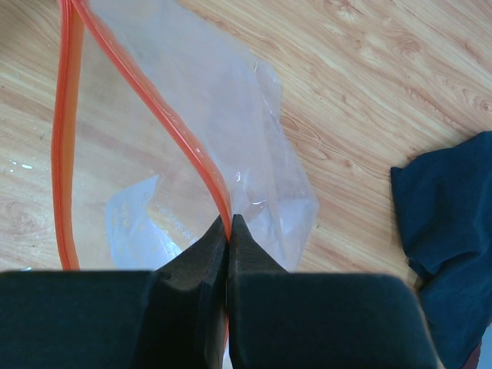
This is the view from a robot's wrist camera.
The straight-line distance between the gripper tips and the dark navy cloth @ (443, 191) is 336 mm.
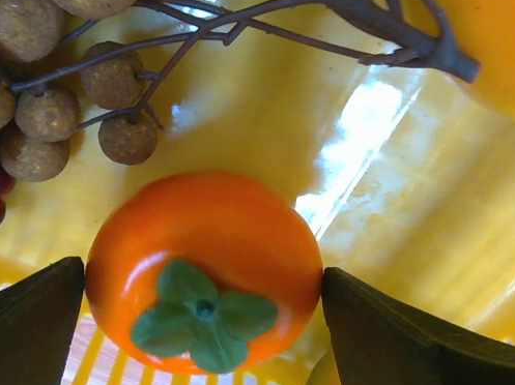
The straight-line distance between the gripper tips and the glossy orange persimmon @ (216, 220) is 27 mm.
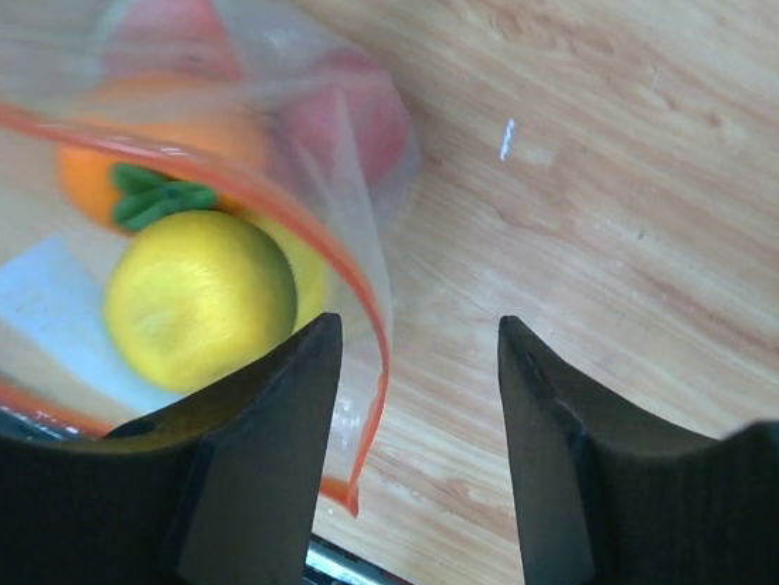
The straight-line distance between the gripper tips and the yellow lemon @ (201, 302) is 104 mm.
